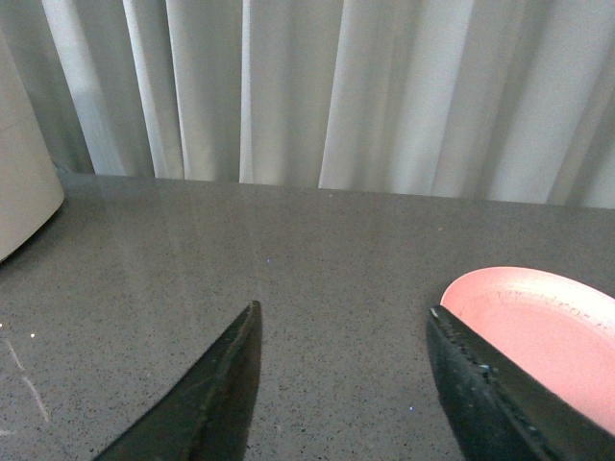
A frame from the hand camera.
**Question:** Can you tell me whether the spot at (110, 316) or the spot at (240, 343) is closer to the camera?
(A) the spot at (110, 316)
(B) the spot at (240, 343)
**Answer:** (B) the spot at (240, 343)

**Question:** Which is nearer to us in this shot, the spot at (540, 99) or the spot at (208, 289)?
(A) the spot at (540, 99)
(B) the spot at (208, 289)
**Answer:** (B) the spot at (208, 289)

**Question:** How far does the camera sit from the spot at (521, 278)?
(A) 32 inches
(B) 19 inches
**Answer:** (B) 19 inches

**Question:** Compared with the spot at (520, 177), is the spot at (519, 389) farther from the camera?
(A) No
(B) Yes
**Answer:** (A) No

